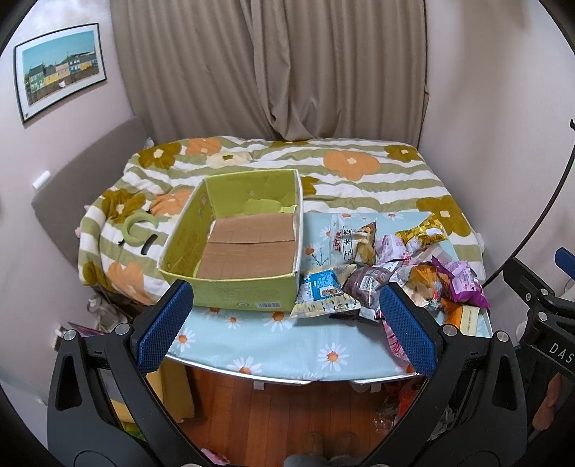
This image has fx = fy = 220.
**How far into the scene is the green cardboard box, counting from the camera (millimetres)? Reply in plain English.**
Maybe 349 millimetres.

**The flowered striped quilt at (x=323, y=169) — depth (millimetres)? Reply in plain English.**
Somewhere near 1095 millimetres.

